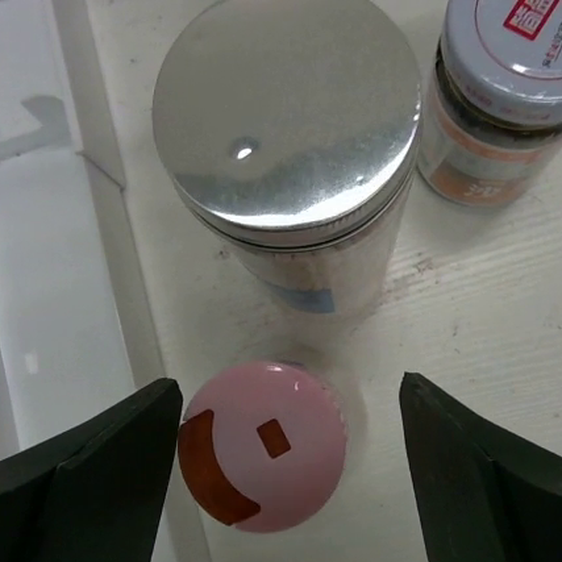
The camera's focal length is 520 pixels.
Prompt: How wide is the pink-capped bottle, so I know how far to open the claw?
(1) 0.065 m (2) 0.045 m
Response: (2)

Prompt: What's the camera's distance to the pink-capped bottle?
(1) 0.639 m (2) 0.139 m (3) 0.298 m
Response: (2)

